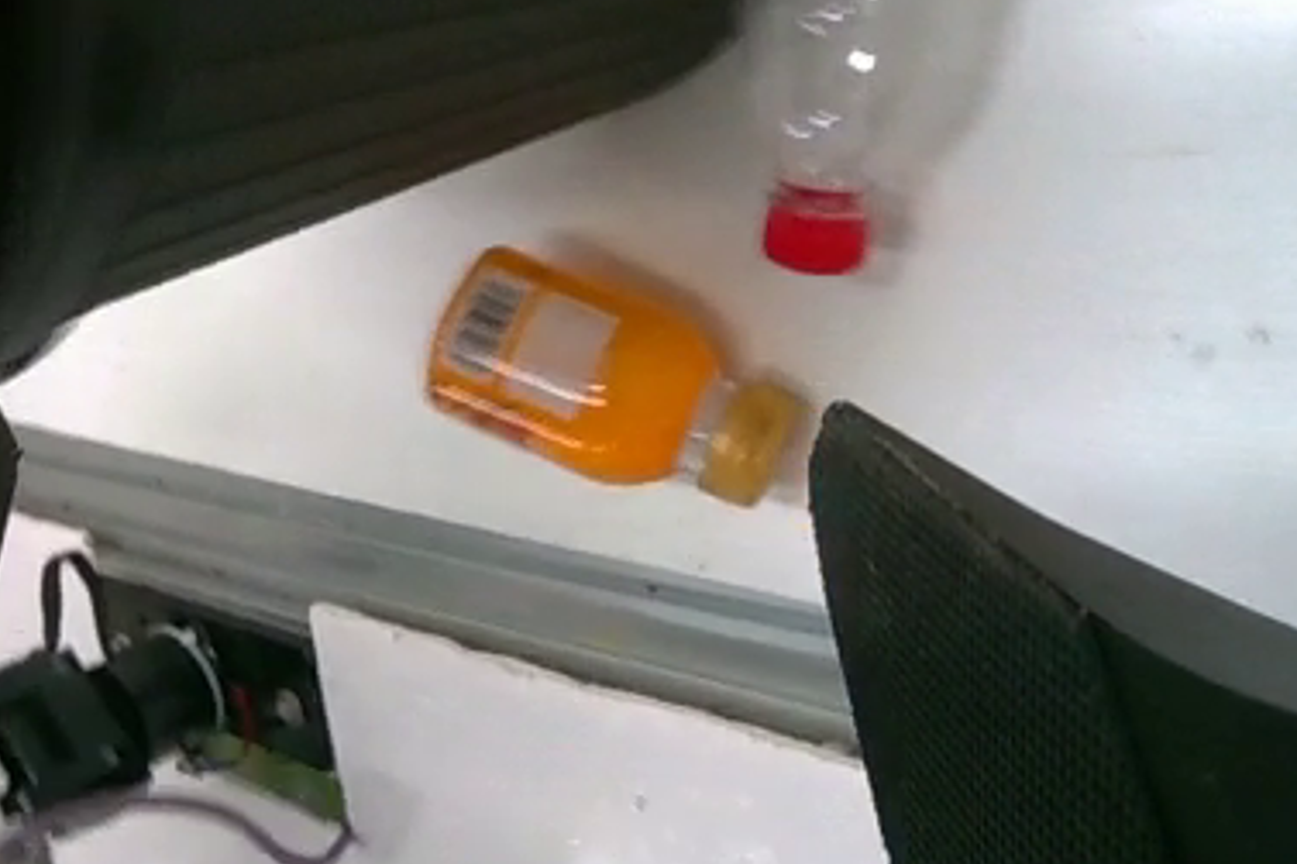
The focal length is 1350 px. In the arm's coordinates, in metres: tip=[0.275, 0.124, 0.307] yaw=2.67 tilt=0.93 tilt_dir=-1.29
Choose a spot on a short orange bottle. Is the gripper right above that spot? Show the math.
Short orange bottle: pixel (576, 366)
Where the gripper would land: (1181, 130)
Error right in the picture ≈ -0.154 m
Error up in the picture ≈ -0.089 m
Picture right, in the arm's axes = (cos(yaw), sin(yaw)) = (cos(2.67), sin(2.67)) = (-0.891, 0.454)
Picture up, in the arm's axes = (-sin(yaw), cos(yaw)) = (-0.454, -0.891)
Move = error right * picture right + error up * picture up = -0.154 * (-0.891, 0.454) + (-0.089) * (-0.454, -0.891) = (0.178, 0.009) m
Target = tip + move = (0.275, 0.124) + (0.178, 0.009) = (0.453, 0.133) m
Length of the move = sqrt(0.178^2 + 0.009^2) = 0.178 m
Lined up (within 0.02 m)? 0.178 >= 0.02, so no
